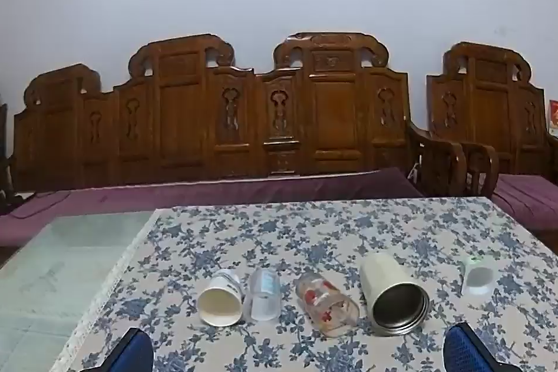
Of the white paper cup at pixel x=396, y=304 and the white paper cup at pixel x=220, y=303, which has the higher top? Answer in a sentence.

Of the white paper cup at pixel x=396, y=304 and the white paper cup at pixel x=220, y=303, the white paper cup at pixel x=396, y=304 is taller.

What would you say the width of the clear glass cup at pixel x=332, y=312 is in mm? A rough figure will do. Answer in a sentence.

Side to side, the width of the clear glass cup at pixel x=332, y=312 is about 57mm.

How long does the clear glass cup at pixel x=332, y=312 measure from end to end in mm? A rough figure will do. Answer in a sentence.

The object referred to as the clear glass cup at pixel x=332, y=312 is roughly 113mm long.

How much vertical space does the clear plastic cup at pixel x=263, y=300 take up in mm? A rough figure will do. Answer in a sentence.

In this pose, the height of the clear plastic cup at pixel x=263, y=300 is 57mm.

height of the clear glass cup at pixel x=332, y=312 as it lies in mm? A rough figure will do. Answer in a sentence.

As it sits, the clear glass cup at pixel x=332, y=312 is 62mm tall.

